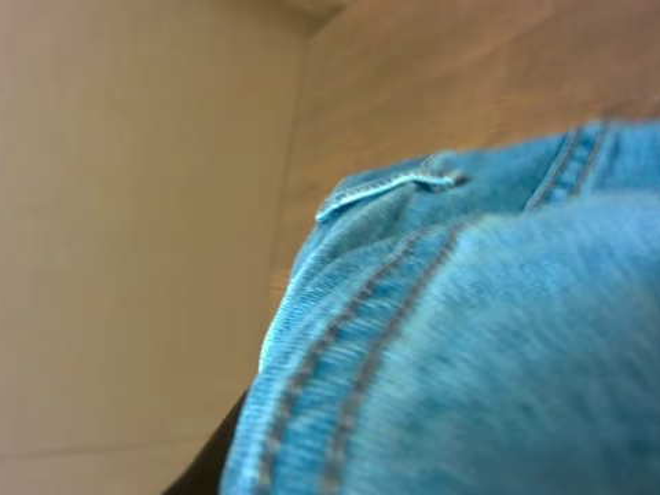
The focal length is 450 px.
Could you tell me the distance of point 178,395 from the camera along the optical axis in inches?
24.80

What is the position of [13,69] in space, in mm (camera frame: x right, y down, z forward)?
(-391, -220, 518)

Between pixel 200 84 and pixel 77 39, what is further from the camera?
pixel 200 84

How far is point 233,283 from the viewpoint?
667mm

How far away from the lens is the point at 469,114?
1.278 ft

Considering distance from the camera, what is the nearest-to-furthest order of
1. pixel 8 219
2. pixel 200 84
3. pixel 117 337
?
pixel 8 219
pixel 117 337
pixel 200 84

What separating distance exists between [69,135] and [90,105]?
1.92 inches

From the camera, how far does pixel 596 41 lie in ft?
0.997

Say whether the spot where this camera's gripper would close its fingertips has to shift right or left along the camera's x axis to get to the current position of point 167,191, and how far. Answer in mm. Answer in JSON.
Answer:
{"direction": "left", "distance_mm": 224}

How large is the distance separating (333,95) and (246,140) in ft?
0.497

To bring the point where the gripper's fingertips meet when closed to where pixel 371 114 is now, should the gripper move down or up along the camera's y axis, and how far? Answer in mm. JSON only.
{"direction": "up", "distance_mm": 188}

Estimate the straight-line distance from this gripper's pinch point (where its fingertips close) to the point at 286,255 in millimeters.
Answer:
558

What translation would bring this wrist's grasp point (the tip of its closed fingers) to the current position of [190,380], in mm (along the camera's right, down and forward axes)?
(-197, 159, 544)

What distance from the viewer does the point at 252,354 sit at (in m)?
0.685

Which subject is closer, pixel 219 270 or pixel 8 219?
pixel 8 219

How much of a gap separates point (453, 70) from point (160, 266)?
0.445 meters

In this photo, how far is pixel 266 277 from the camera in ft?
2.267

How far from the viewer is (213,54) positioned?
2.111 ft

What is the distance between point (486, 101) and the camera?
37.6 centimetres

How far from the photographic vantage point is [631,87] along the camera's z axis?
0.280 meters

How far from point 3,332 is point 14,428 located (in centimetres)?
12.4

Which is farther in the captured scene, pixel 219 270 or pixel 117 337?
pixel 219 270

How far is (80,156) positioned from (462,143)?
1.548 feet

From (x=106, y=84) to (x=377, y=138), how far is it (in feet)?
1.215

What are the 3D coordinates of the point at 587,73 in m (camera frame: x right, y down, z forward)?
(0.170, -0.115, 0.305)

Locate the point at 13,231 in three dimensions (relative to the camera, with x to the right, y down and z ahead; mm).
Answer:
(-392, -19, 521)

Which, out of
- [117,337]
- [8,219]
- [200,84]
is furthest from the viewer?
[200,84]
